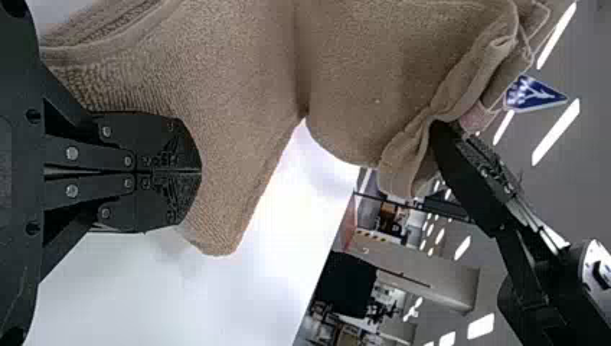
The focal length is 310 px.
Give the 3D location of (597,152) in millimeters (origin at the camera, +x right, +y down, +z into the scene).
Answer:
(3270, -221, 3464)

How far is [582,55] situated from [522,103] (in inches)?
101.84

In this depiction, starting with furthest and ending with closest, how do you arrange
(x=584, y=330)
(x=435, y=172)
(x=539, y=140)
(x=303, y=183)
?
(x=539, y=140) > (x=303, y=183) > (x=435, y=172) > (x=584, y=330)

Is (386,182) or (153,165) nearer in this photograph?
(153,165)

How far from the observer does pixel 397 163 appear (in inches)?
10.06

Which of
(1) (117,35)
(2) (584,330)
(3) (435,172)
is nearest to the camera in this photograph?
(1) (117,35)

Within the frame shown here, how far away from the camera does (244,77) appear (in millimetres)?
228

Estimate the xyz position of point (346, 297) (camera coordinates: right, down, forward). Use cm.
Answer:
(47.6, 146.3, 361.5)

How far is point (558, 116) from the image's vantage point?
4.509m

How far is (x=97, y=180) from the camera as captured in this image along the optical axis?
0.118 metres

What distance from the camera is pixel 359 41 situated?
23.2 cm

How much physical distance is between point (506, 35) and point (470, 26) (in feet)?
0.087

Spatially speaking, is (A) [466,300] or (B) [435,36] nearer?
(B) [435,36]

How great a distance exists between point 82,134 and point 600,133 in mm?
4833

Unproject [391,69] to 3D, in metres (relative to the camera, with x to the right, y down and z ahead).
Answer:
(0.065, -0.078, 0.237)

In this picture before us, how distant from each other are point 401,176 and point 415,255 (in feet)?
20.648

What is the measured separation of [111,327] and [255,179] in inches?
5.48

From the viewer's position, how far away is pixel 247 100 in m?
0.236

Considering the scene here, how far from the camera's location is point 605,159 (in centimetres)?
329.3

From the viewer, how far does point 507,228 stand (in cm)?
22.4

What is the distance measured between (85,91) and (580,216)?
464.3cm

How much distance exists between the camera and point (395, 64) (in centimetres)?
23.4

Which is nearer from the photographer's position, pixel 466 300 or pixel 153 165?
pixel 153 165
